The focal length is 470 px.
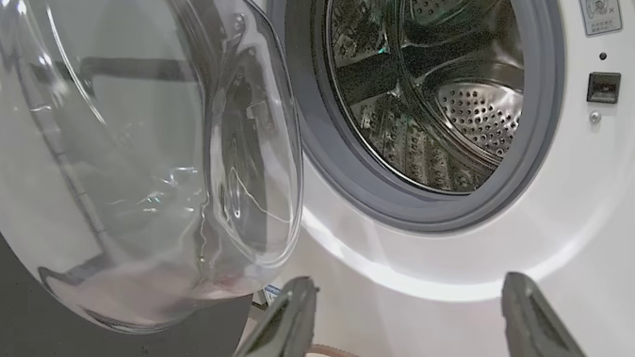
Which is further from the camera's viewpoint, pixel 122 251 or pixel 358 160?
pixel 358 160

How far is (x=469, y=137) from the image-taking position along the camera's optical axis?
2.495 ft

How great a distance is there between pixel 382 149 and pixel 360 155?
0.103m

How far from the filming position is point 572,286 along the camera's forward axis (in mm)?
384

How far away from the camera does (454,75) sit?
72.0cm

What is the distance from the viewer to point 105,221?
28.9 centimetres

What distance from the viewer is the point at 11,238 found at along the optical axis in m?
0.270

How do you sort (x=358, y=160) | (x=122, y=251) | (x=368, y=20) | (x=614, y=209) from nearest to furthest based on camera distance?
(x=122, y=251)
(x=614, y=209)
(x=358, y=160)
(x=368, y=20)

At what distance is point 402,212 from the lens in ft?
1.733

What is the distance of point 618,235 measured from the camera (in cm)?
33.7

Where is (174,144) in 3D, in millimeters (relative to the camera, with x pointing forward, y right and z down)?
(316, -89, -20)

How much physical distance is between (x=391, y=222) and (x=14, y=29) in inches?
15.36

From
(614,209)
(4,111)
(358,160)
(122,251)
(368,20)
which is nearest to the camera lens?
(4,111)

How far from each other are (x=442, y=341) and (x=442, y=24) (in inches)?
18.50

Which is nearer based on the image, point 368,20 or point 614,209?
point 614,209

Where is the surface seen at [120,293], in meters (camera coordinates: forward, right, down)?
(0.308, -0.122, 0.073)

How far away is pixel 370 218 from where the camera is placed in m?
0.570

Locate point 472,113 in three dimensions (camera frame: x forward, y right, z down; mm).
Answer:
(735, 252, -106)

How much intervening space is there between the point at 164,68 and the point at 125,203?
90mm

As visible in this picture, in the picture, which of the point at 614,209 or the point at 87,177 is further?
the point at 614,209

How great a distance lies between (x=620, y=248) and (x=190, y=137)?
33.9 cm

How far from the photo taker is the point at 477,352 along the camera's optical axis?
0.509 meters

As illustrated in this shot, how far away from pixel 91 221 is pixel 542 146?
1.107 feet
